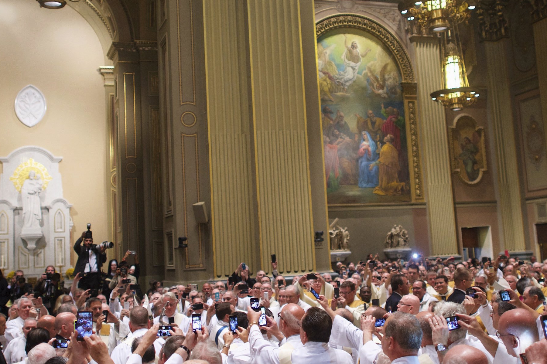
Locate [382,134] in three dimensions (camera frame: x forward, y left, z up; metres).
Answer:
(21.52, -3.26, 1.42)

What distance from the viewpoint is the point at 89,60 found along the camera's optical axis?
1029 inches

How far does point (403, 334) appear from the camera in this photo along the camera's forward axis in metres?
3.88

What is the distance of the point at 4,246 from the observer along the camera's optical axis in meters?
24.1

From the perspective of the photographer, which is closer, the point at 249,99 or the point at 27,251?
the point at 249,99

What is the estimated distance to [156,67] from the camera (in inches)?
787

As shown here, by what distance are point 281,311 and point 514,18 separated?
19.5 meters

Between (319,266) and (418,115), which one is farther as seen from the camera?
(418,115)

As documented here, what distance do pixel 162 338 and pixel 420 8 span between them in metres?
9.47

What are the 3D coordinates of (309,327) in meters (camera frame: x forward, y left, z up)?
(4.51, -0.22, -0.90)

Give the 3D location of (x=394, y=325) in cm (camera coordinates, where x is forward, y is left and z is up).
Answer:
(395, -66, -77)

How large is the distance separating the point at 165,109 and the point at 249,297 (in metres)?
6.83

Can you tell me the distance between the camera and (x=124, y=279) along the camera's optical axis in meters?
14.2

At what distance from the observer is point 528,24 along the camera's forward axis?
847 inches

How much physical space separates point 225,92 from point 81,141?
43.9 feet

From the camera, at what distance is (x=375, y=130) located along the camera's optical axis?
70.4ft

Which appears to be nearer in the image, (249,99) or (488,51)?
(249,99)

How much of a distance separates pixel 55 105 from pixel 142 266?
29.4ft

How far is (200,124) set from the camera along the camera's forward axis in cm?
1385

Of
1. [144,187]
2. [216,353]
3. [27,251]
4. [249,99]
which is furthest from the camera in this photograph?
[27,251]

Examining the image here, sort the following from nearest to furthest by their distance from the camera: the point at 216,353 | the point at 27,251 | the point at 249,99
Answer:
1. the point at 216,353
2. the point at 249,99
3. the point at 27,251

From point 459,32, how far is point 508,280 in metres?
13.3

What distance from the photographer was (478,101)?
22.4 metres
